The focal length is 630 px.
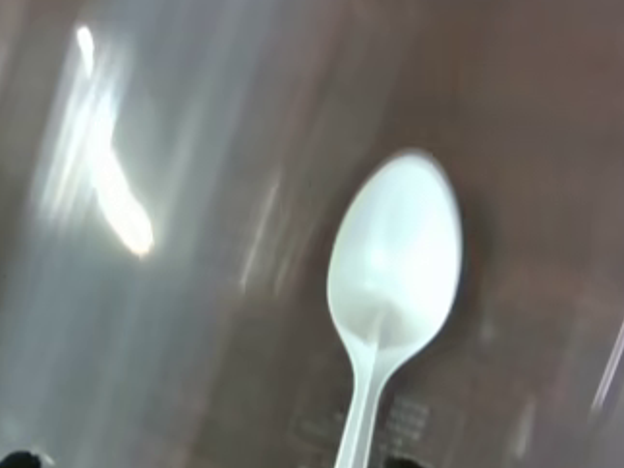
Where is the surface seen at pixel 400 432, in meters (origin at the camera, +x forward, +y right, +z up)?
(0.199, 0.027, -0.062)

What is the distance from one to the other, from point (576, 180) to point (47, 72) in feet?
0.640

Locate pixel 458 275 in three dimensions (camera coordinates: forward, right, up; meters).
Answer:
(0.195, 0.042, -0.013)

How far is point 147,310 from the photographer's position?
0.222 m

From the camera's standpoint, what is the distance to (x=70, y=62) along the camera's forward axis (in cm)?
24.0

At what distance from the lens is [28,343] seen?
23.1cm

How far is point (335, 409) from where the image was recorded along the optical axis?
203mm

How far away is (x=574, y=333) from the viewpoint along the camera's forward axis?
193 millimetres

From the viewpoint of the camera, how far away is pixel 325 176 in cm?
21.3

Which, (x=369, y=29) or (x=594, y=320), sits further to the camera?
(x=369, y=29)

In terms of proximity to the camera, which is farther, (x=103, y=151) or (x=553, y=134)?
(x=103, y=151)

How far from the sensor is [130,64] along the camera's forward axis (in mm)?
234

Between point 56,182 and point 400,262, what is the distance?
0.135 m

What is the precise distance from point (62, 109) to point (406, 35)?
0.132 meters

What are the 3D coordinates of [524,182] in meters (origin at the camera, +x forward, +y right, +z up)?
(0.201, 0.062, 0.015)

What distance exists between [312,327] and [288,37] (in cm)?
10.0

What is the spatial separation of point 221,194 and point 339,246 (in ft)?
0.152

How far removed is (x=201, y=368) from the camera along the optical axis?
0.215 meters

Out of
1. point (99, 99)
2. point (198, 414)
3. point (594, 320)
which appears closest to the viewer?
point (594, 320)

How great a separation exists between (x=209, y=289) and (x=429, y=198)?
0.079m

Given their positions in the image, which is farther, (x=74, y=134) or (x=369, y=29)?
(x=74, y=134)

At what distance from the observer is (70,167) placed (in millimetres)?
235

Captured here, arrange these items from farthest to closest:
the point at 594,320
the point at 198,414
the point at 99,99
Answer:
1. the point at 99,99
2. the point at 198,414
3. the point at 594,320
